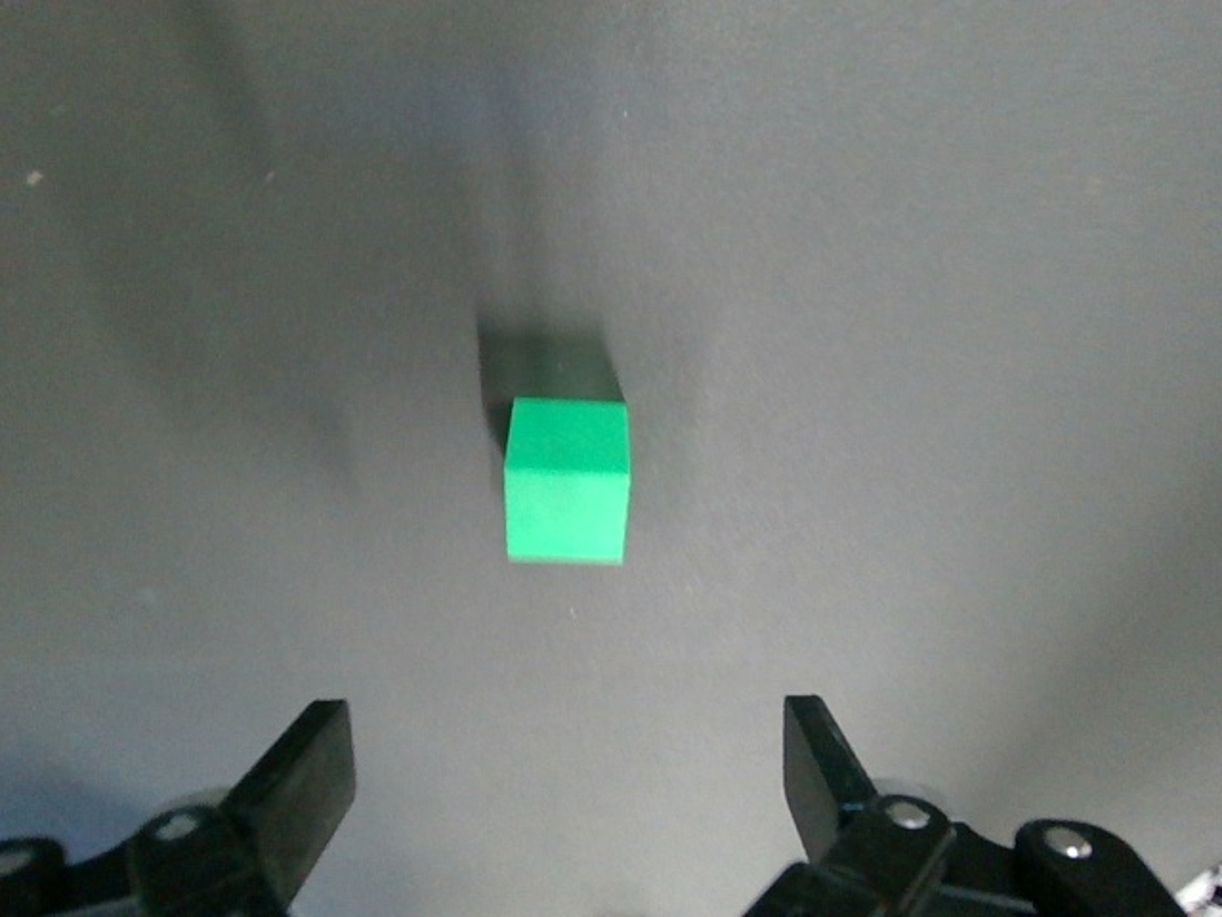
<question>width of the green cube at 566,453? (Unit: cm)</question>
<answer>My estimate is 3.4 cm.</answer>
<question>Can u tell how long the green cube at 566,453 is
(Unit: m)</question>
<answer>close to 0.048 m</answer>
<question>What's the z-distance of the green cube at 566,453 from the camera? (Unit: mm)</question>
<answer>I'd estimate 207 mm.</answer>
